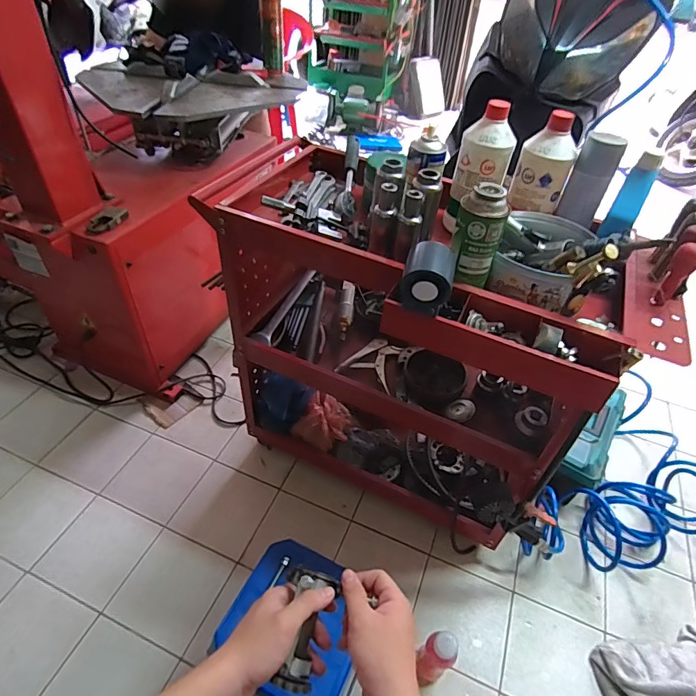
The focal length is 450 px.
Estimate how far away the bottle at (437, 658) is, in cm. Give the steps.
Endpoints: (456, 637), (417, 677)
Actual size ≈ 10.4 cm
Apparent size = √((456 - 417)² + (677 - 637)²) = 56 px
Distance from the camera = focal length · actual size / apparent size = 450 · 10.4 / 56 = 83.6 cm
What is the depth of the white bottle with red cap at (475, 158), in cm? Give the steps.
Endpoints: (488, 101), (453, 232)
Actual size ≈ 23.5 cm
Apparent size = √((488 - 453)² + (232 - 101)²) = 136 px
Distance from the camera = focal length · actual size / apparent size = 450 · 23.5 / 136 = 77.8 cm
